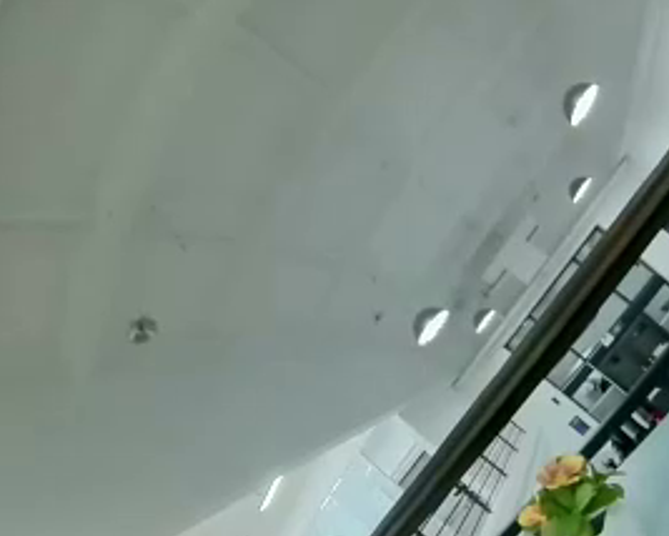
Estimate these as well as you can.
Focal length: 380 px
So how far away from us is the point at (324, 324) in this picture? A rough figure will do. About 4.6 meters from the camera.
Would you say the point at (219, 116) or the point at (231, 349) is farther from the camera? I think the point at (231, 349).
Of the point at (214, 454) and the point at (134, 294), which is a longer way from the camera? The farther one is the point at (214, 454).
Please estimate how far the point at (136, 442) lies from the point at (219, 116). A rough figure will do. Around 2.5 meters, point to point.
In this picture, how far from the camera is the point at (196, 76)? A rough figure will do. 2.6 meters, roughly.
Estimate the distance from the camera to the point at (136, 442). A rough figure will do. Roughly 2.9 meters.
